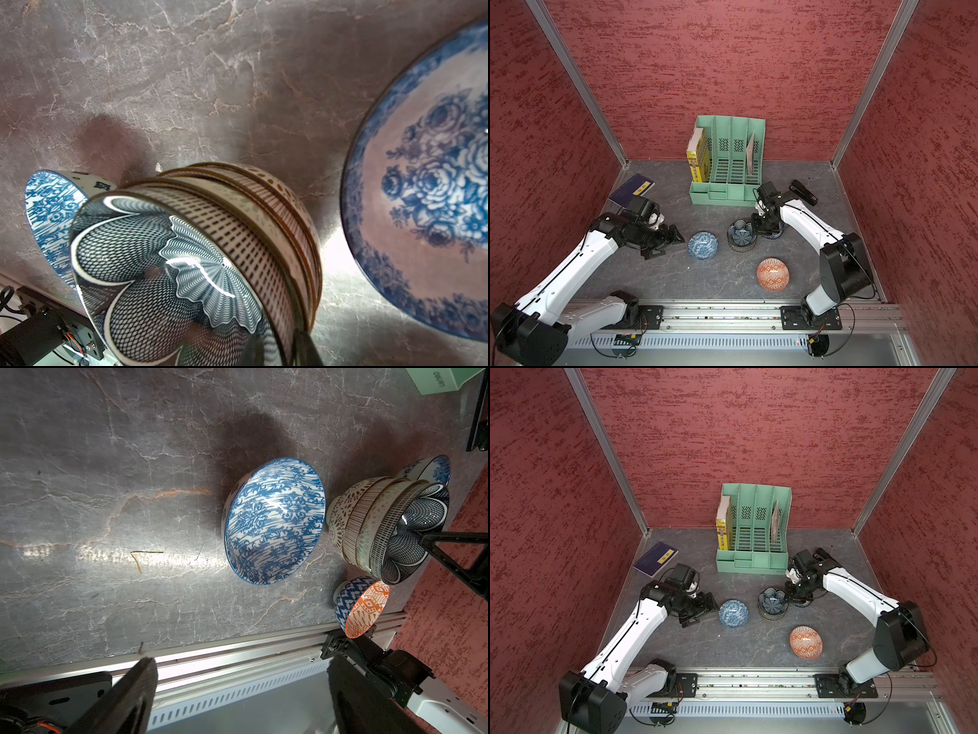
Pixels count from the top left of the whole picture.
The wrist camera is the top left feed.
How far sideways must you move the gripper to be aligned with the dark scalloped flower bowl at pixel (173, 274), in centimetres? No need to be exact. 7 cm to the left
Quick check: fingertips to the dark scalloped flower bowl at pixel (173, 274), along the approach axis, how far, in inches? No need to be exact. 2 in
